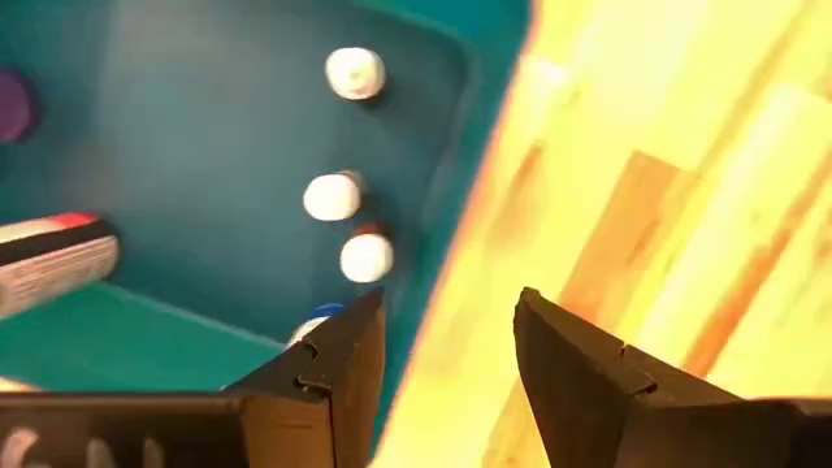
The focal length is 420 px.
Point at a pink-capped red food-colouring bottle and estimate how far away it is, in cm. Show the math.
Position in the image: (59, 248)
Edge pixels: (45, 218), (62, 293)
Apparent size = sqrt((62 - 45)**2 + (293 - 218)**2) = 77 px
Actual size ~ 3.4 cm
Distance from the camera = focal length * actual size / apparent size = 420 * 3.4 / 77 = 18.5 cm
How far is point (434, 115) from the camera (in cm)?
18.8
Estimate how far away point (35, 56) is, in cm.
18.9
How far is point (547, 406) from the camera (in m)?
0.083
